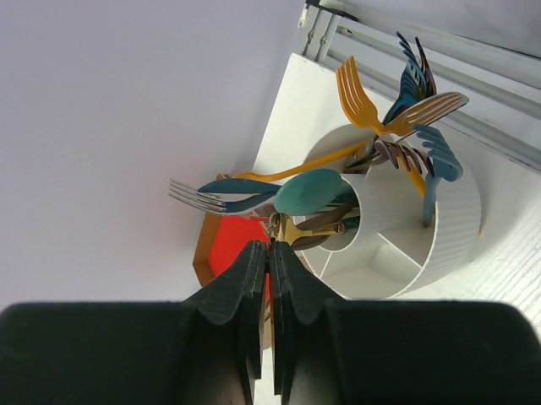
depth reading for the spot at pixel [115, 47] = 37.2 cm
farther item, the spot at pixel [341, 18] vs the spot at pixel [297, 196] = the spot at pixel [341, 18]
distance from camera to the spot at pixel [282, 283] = 9.2 cm
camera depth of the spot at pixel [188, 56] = 42.1 cm
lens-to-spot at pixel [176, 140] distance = 48.0 cm
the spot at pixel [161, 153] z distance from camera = 48.1 cm
